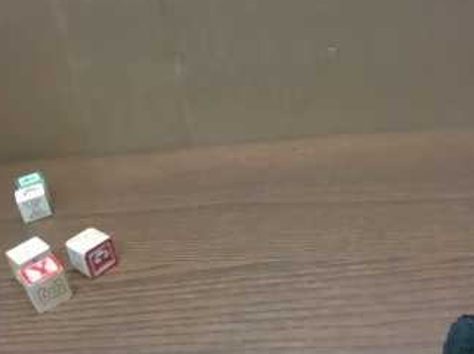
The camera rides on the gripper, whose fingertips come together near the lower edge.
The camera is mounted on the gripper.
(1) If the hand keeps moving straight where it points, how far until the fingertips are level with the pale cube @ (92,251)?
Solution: about 27.1cm
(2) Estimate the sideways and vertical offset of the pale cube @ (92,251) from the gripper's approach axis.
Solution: 10.9cm left, 17.0cm down
